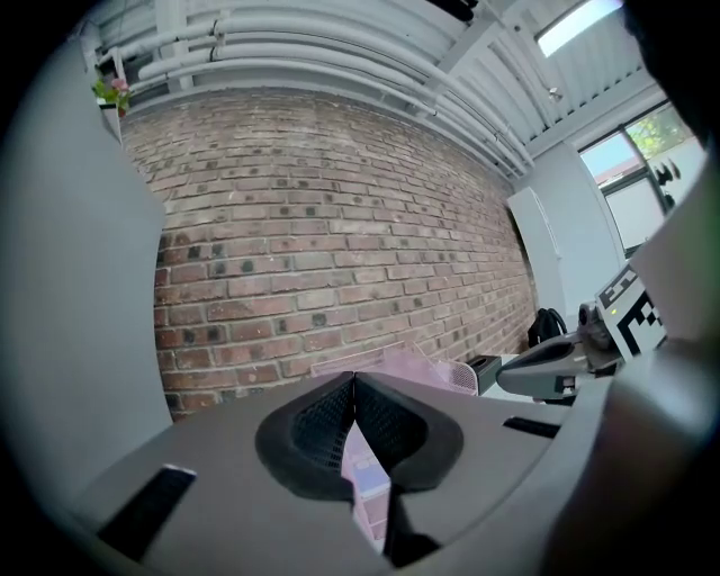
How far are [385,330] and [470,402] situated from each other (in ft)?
1.63

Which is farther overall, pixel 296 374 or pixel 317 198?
pixel 317 198

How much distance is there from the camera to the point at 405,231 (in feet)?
2.18

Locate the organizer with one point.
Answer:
(417, 363)

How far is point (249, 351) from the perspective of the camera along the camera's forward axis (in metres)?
0.39

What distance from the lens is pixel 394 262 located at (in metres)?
0.61

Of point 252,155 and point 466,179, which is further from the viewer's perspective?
point 466,179

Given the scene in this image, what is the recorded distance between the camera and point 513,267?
106.6 centimetres

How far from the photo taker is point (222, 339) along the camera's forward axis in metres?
0.36

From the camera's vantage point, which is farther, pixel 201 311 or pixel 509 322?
pixel 509 322

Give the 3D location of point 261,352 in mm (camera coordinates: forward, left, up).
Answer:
(398, 256, -172)

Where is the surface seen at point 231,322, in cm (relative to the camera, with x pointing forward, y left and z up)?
(38.3, 33.6, -9.2)

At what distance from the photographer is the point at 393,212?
662 millimetres

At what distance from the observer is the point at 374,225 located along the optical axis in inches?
24.05

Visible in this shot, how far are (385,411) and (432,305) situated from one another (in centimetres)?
64.0

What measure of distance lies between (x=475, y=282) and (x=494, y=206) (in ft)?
3.13

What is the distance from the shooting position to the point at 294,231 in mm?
495

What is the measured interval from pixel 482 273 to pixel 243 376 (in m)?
1.15
